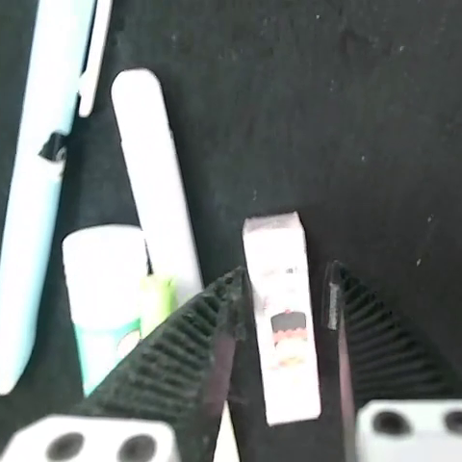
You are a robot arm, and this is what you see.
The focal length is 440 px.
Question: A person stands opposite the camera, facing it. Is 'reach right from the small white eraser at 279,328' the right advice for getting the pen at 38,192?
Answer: Yes

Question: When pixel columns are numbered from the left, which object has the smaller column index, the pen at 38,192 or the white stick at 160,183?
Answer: The pen

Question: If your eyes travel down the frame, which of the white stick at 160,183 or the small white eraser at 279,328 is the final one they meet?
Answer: The small white eraser

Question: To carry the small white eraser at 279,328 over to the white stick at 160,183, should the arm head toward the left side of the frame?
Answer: Yes

